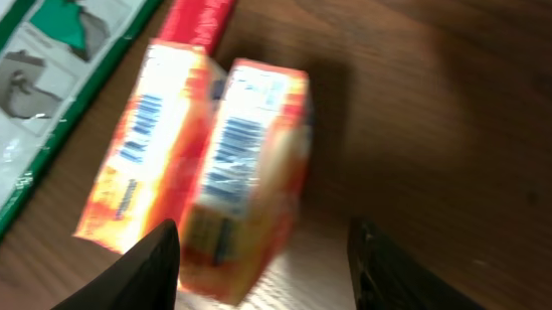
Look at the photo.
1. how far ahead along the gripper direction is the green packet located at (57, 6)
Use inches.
The green packet located at (57, 6) is 5in ahead.
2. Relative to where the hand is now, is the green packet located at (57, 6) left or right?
Hmm, left.
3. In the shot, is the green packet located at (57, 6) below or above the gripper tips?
In the shot, the green packet located at (57, 6) is above the gripper tips.
